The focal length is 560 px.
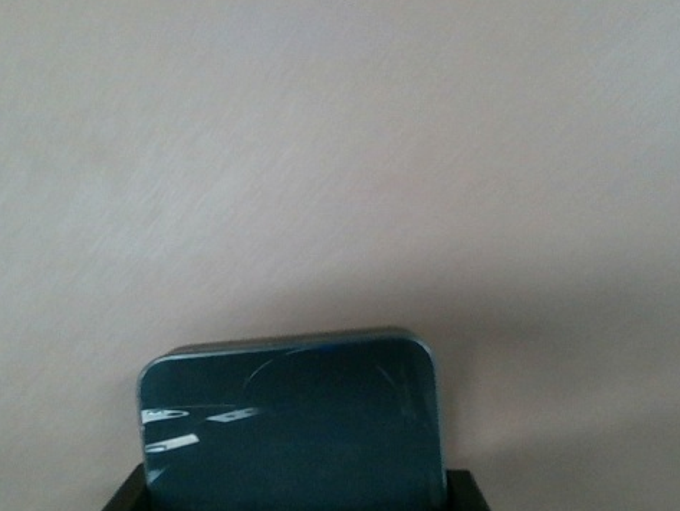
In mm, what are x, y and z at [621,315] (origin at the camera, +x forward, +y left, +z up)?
(159, -82, -18)

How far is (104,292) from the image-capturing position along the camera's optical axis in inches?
6.32

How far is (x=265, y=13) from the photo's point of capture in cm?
16.2

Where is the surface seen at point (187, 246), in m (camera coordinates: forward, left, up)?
(0.161, 0.044, 0.002)

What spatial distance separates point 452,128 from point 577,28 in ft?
0.151

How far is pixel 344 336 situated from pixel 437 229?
0.043 metres

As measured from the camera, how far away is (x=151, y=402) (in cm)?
13.6

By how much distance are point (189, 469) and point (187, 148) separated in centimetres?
8.8

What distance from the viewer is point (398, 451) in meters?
0.137

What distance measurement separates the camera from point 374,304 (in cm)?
16.0

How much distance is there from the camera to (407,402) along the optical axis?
0.137 metres

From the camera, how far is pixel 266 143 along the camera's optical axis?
161 mm

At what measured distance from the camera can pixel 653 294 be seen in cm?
15.9

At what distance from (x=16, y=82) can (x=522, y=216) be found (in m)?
0.150

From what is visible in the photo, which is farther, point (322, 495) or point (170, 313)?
point (170, 313)

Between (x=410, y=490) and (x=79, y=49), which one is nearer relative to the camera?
(x=410, y=490)

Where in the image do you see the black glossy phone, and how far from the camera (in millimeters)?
[295, 442], 136 millimeters
